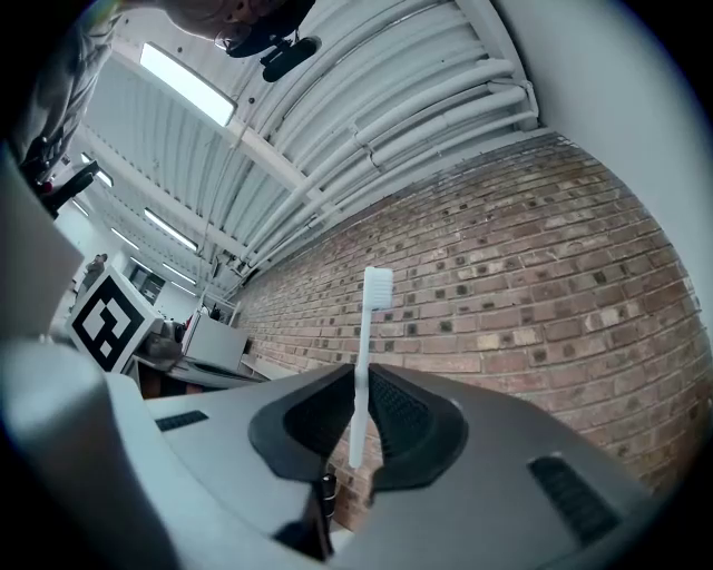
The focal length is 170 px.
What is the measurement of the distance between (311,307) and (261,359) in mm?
653

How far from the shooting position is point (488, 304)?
435mm

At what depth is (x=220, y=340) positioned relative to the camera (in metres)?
1.157

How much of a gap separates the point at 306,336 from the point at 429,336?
67.4 centimetres

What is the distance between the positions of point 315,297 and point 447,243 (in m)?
0.798

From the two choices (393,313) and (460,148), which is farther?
(460,148)

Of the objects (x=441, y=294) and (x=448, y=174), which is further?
(x=448, y=174)

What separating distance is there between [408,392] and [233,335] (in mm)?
1714

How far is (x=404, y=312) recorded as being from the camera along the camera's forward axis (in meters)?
0.609

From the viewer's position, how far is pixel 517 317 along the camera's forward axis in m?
0.364

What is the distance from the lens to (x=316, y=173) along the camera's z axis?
39.61 inches

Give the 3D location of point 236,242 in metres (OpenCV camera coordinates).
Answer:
(-2.033, -0.676, 2.342)

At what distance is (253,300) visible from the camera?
2.044 m

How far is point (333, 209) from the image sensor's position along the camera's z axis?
123.2cm

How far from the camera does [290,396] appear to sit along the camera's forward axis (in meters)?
0.061

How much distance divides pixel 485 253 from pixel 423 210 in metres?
0.420

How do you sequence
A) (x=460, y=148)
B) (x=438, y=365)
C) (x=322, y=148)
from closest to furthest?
(x=438, y=365) → (x=460, y=148) → (x=322, y=148)

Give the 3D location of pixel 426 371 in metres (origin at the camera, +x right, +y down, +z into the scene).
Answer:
(0.192, 0.263, 0.459)

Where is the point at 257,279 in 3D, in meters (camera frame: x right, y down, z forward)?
(-1.647, -0.059, 2.431)

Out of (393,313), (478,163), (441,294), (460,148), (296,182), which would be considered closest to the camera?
(441,294)

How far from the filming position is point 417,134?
71.1cm

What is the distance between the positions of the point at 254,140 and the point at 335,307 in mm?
1482

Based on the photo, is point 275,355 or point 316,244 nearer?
point 275,355
